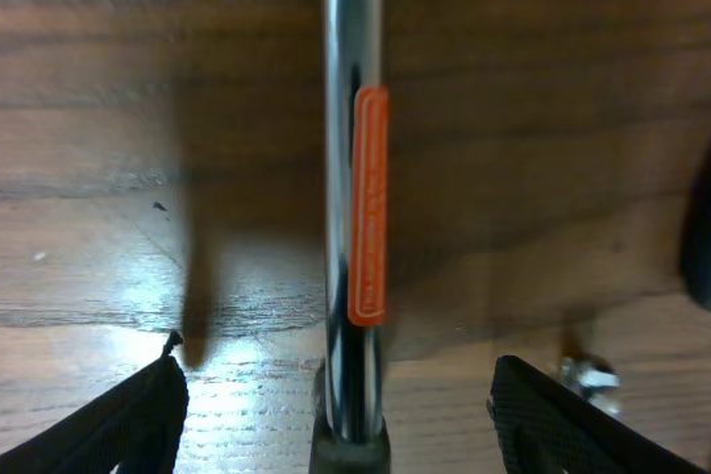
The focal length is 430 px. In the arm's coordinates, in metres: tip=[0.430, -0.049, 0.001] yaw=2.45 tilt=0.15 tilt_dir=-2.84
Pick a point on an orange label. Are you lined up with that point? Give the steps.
Orange label: at (368, 262)
Spot straight below the gripper: (331, 365)
Error right in the picture ≈ 0.003 m
Error up in the picture ≈ 0.039 m
Picture right, in the arm's axes = (cos(yaw), sin(yaw)) = (cos(2.45), sin(2.45)) = (-0.770, 0.638)
Picture up, in the arm's axes = (-sin(yaw), cos(yaw)) = (-0.638, -0.770)
Move = error right · picture right + error up · picture up = 0.003 · (-0.770, 0.638) + 0.039 · (-0.638, -0.770) = (-0.027, -0.028) m
Goal = tip + move = (0.430, -0.049) + (-0.027, -0.028) = (0.403, -0.077) m
Distance to move = √((-0.027)² + (-0.028)²) = 0.039 m
Lined up (within 0.02 m)? 0.039 ≥ 0.02, so no
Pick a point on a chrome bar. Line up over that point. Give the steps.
Chrome bar: at (346, 389)
Spot straight below the gripper: (331, 365)
Error right in the picture ≈ 0.000 m
Error up in the picture ≈ 0.017 m, after correcting for the viewing angle (in raw pixels, the point is below the landing spot)
Picture right, in the arm's axes = (cos(yaw), sin(yaw)) = (cos(2.45), sin(2.45)) = (-0.770, 0.638)
Picture up, in the arm's axes = (-sin(yaw), cos(yaw)) = (-0.638, -0.770)
Move = error right · picture right + error up · picture up = 0.000 · (-0.770, 0.638) + 0.017 · (-0.638, -0.770) = (-0.011, -0.013) m
Goal = tip + move = (0.430, -0.049) + (-0.011, -0.013) = (0.419, -0.062) m
Distance to move = √((-0.011)² + (-0.013)²) = 0.017 m
Lined up already (within 0.02 m)? 0.017 < 0.02, so yes
